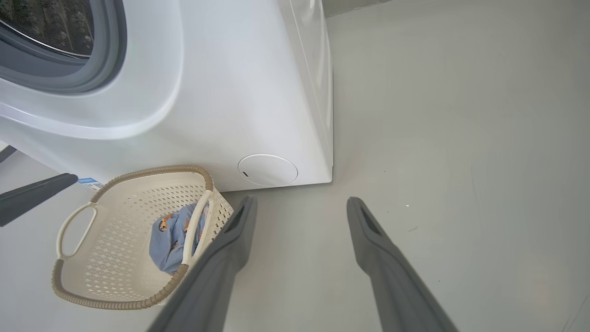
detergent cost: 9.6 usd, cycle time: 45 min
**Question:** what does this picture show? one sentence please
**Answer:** it's a gripper's view of a white washer-type machine with a cream laundry basket holding some blue fabric on the floor beside it.

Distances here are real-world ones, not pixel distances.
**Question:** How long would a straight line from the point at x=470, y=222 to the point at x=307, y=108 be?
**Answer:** 0.297m

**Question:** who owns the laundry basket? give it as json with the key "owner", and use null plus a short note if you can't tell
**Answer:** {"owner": null, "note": "can't tell who owns it from a photo"}

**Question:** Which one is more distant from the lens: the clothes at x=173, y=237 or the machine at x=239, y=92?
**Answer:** The clothes

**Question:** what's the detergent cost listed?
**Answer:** 9.6 usd

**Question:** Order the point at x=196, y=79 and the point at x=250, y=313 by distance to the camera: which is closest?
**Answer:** The point at x=196, y=79

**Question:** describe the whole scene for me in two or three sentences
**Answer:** a white front-loading machine stands on a smooth grey floor, with its round door partly in view at the top left. next to it is a cream basket with holes in its sides and a bit of blue fabric inside. dark gripper fingers poke in from the bottom of the frame.

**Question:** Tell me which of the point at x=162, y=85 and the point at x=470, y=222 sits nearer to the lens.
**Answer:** The point at x=162, y=85

